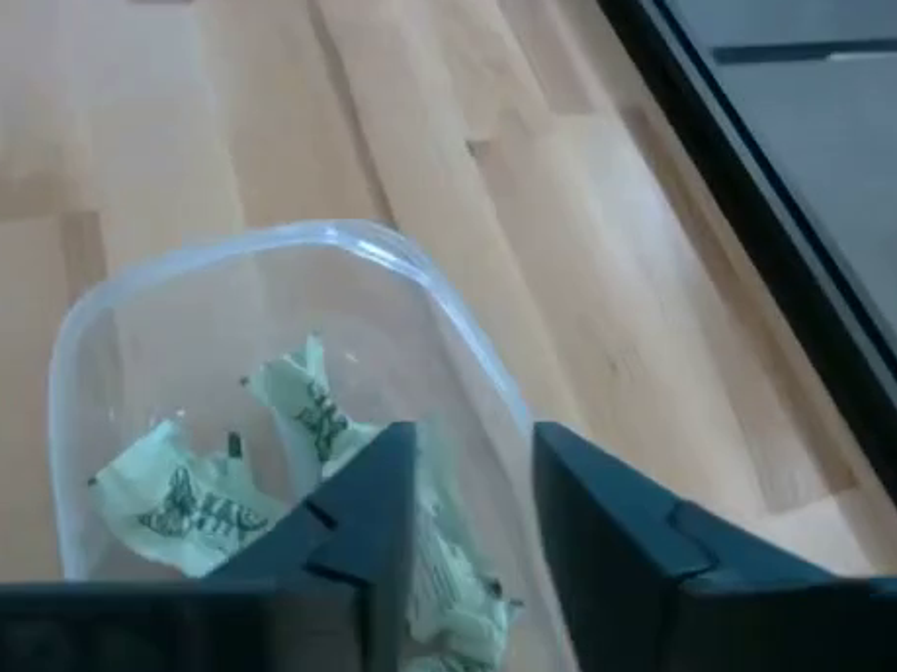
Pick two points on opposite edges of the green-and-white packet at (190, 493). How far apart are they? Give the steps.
Physical size ≈ 3.4 cm
Endpoints: (124, 541), (244, 455)
Apparent size = √((244 - 124)² + (541 - 455)²) = 148 px
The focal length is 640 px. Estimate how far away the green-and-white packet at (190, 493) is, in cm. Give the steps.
Distance from the camera = focal length × physical size / apparent size = 640 × 3.4 / 148 = 14.7 cm
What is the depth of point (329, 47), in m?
0.257
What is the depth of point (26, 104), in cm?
21.5
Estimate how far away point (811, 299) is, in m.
0.229
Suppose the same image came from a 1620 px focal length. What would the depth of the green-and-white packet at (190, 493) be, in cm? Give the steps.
Distance from the camera = focal length × physical size / apparent size = 1620 × 3.4 / 148 = 37.2 cm
